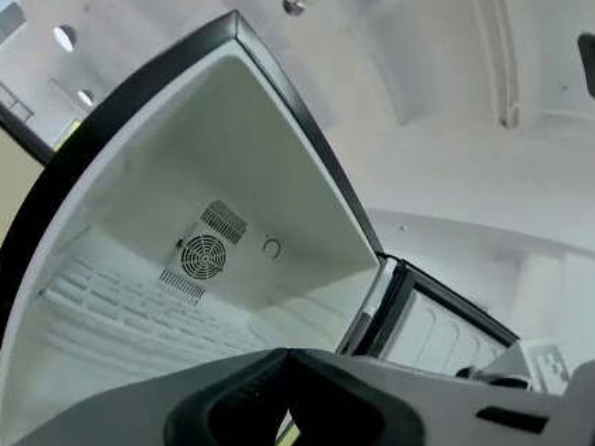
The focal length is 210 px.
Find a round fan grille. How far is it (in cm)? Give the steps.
Location: (201, 258)
Opposite edges: (193, 278), (214, 236)
Size in the image = sqrt((214 - 193)^2 + (278 - 236)^2) = 47 px
True size ≈ 8.4 cm
Distance from the camera = focal length * true size / size in the image = 210 * 8.4 / 47 = 37.5 cm
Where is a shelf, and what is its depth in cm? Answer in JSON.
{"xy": [139, 307], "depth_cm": 22.0}
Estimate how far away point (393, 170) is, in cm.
207.3
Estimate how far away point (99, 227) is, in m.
0.246
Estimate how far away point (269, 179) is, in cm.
27.7
